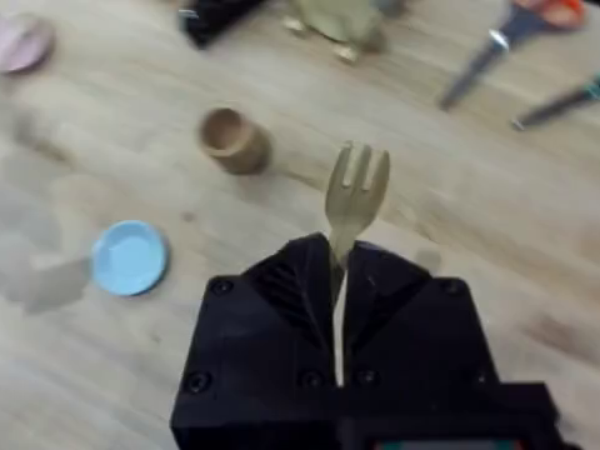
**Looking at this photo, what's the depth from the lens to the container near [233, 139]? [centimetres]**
Roughly 48.5 centimetres from the viewpoint.

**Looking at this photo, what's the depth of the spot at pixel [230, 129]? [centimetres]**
Roughly 47.8 centimetres from the viewpoint.

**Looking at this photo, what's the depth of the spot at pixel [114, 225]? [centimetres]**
Roughly 51.0 centimetres from the viewpoint.

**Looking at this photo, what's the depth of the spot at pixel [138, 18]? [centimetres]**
Roughly 56.5 centimetres from the viewpoint.

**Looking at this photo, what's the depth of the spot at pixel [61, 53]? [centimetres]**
Roughly 57.1 centimetres from the viewpoint.

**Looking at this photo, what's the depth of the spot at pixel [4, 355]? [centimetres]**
Roughly 50.5 centimetres from the viewpoint.

